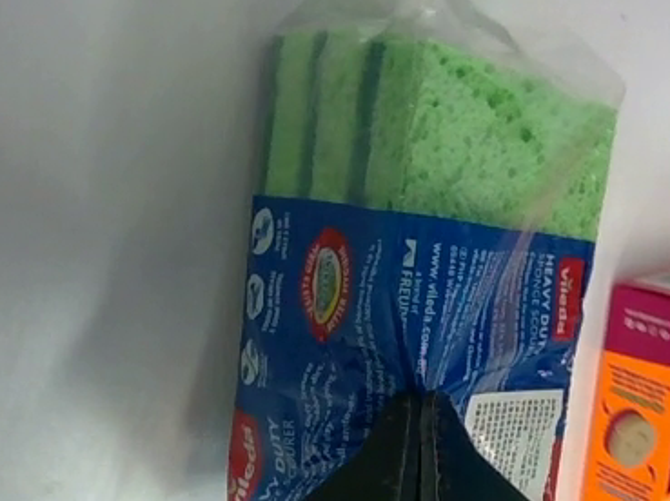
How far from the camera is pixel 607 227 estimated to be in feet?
0.93

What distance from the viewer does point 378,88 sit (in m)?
0.15

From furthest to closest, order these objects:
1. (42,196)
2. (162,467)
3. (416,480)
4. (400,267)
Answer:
(162,467), (42,196), (400,267), (416,480)

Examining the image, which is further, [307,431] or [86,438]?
[86,438]

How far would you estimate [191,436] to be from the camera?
0.20 meters

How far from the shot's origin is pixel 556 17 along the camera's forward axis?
24.2cm

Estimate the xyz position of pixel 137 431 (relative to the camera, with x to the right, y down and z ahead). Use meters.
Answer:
(-0.051, 0.047, 0.186)

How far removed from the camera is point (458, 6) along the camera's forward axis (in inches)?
8.48

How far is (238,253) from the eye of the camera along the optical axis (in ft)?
0.63

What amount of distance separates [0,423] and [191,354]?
0.153ft

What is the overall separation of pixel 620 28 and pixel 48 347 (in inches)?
8.75

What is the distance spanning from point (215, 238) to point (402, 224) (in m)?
0.06

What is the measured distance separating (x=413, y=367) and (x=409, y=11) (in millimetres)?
105

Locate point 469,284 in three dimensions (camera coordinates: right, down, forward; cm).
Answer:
(2.9, 0.7, 15.2)

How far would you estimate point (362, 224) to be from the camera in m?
0.15

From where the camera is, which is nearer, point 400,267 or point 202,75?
point 400,267

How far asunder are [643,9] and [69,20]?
209mm

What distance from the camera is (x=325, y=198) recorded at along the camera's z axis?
0.16m

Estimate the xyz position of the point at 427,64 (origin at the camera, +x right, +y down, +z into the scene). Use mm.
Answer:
(19, -37, 144)

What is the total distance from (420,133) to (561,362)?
2.91 inches

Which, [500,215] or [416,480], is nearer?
[416,480]

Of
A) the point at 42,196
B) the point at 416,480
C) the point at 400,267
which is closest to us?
the point at 416,480

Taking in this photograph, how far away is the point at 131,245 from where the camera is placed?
176 mm
